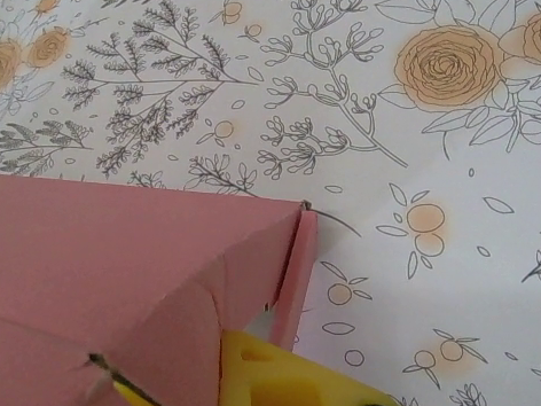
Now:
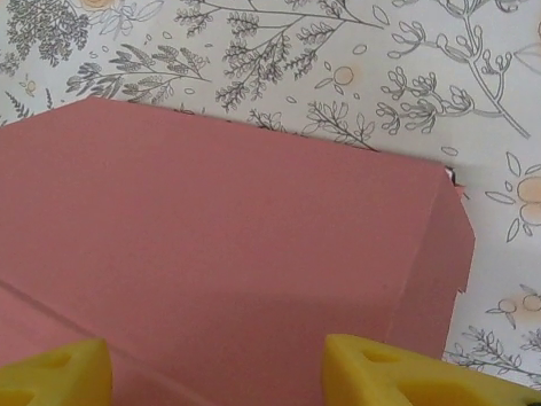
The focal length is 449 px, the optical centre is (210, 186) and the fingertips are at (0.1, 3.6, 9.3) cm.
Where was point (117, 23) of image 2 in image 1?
[6, 105]
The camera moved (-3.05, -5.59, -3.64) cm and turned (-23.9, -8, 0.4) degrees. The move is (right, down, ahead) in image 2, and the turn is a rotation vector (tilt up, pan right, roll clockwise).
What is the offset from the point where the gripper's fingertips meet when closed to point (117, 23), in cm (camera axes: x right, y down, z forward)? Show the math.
Same point in image 1: (6, 105)
Lens distortion: small
Corrected for the turn = (6, 105) rotated by (23.9, 8, -0.4) degrees = (48, -105)
Parallax in y = -105 − 23 = -128 px
Pixels from centre = -105 − 186 = -291 px
Depth = (focal length × move down − pixels from centre × move ahead) / parallax = (449 × (-5.59) − (-291) × (-3.64)) / (-128) = (-2509.91 − 1059.24) / (-128) = -3569.15 / (-128) = 27.9 cm
Right of the camera = (x − centre x) × depth / focal length = (117 − 210) × 27.9 / 449 = -5.8 cm
Down from the camera = (y − centre y) × depth / focal length = (23 − 186) × 27.9 / 449 = -10.1 cm
Offset = (right, down, depth) − fingertips = (-5.8, -10.1, 27.9) − (0.1, 3.6, 9.3) = (-5.9, -13.7, 18.6) cm
If I closed now, would that point be between the fingertips? no
